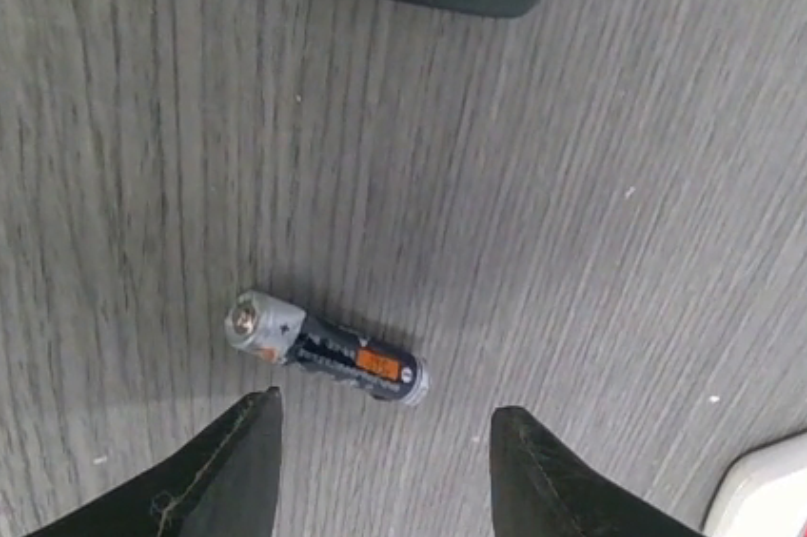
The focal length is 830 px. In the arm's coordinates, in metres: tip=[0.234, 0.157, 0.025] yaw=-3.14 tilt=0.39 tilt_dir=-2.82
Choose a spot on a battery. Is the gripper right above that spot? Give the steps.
Battery: at (273, 330)
Going straight down, the gripper lands at: (365, 378)
Error right in the image ≈ -0.016 m
Error up in the image ≈ 0.017 m
Image right, in the arm's axes = (cos(yaw), sin(yaw)) = (cos(-3.14), sin(-3.14)) = (-1.000, -0.002)
Image up, in the arm's axes = (-sin(yaw), cos(yaw)) = (0.002, -1.000)
Move = error right × image right + error up × image up = -0.016 × (-1.000, -0.002) + 0.017 × (0.002, -1.000) = (0.016, -0.017) m
New position = tip + move = (0.234, 0.157) + (0.016, -0.017) = (0.250, 0.140) m
Length of the move = √(0.016² + (-0.017)²) = 0.023 m
Lined up (within 0.02 m)? 0.023 ≥ 0.02, so no
